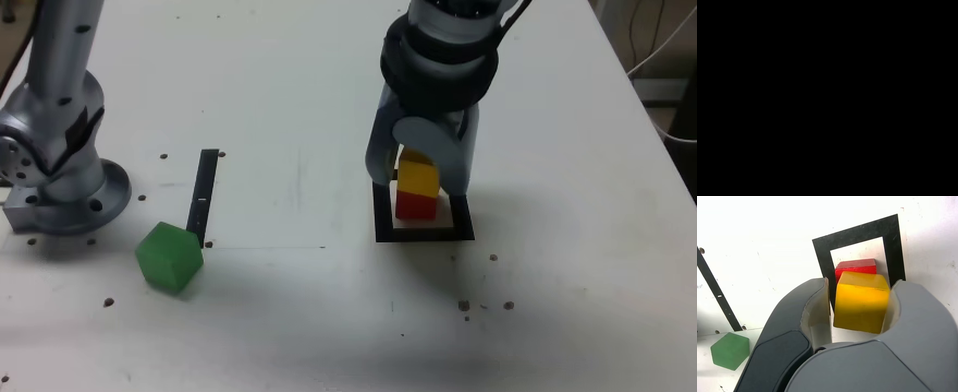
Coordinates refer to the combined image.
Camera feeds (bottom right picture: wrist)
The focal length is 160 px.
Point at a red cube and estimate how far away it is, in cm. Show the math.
Position in the image: (855, 266)
Edge pixels: (835, 273), (875, 263)
Size in the image = sqrt((875 - 835)**2 + (273 - 263)**2) = 41 px
True size ~ 4.2 cm
Distance from the camera = focal length * true size / size in the image = 160 * 4.2 / 41 = 16.4 cm
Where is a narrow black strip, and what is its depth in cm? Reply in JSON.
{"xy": [717, 294], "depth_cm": 25.9}
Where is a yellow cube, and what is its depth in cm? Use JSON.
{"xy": [862, 302], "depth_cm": 12.0}
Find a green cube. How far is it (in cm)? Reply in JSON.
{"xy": [731, 350], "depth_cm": 25.2}
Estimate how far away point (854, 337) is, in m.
0.23
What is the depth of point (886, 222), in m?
0.17
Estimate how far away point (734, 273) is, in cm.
23.7
